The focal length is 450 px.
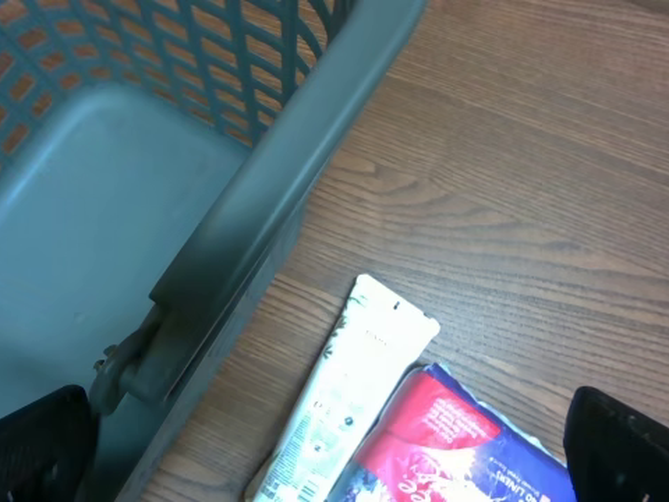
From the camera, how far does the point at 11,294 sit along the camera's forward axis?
0.349 m

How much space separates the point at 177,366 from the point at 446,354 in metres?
0.307

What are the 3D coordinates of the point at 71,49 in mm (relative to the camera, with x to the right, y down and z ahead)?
(-199, -152, 334)

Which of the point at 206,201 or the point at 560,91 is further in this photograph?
the point at 560,91

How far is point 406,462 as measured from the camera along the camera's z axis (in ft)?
0.974

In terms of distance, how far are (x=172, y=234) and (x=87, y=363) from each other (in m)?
0.118

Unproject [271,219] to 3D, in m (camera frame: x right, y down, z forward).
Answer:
(-0.014, -0.007, 0.101)

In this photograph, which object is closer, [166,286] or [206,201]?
[166,286]

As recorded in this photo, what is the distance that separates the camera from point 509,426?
0.311 meters

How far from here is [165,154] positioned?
14.84 inches

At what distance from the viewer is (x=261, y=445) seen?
349mm

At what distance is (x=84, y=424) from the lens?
0.269 ft

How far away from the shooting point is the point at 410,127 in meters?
0.412

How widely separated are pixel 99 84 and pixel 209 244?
0.349m

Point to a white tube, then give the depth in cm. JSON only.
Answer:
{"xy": [340, 398], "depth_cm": 32.6}

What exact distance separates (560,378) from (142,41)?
40.2cm

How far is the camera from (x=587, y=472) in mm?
82

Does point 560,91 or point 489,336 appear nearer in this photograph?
point 489,336
